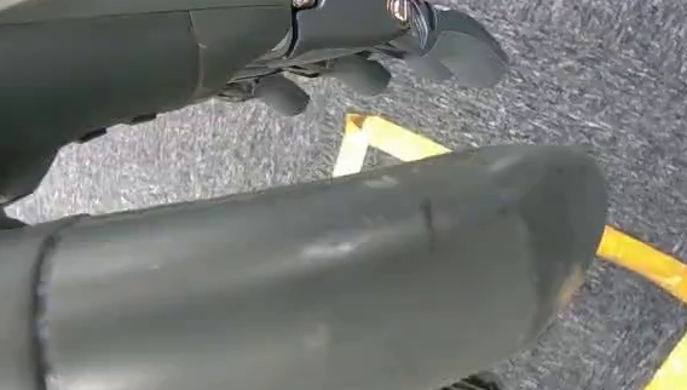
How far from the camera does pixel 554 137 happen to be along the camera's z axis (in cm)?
59.2

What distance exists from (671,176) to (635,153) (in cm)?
4.3

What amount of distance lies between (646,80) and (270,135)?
52.6 centimetres

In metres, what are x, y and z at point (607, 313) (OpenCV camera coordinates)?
(0.314, 0.140, 0.599)

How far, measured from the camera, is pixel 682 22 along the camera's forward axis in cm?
50.4

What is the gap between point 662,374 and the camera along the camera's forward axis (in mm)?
581

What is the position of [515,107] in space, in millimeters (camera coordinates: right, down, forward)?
(205, -104, 610)

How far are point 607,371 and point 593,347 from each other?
34 mm

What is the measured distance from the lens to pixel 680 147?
20.62 inches

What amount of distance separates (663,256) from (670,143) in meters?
0.124

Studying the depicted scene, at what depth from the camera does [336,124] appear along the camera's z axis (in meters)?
0.756

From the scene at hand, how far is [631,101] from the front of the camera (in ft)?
1.771

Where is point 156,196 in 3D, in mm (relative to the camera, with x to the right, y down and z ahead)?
(-365, 4, 1026)

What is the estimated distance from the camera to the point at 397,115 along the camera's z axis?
70.0 centimetres

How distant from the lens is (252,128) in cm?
84.7

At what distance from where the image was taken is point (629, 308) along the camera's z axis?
58.5 centimetres

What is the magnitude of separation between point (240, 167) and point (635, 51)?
603 millimetres
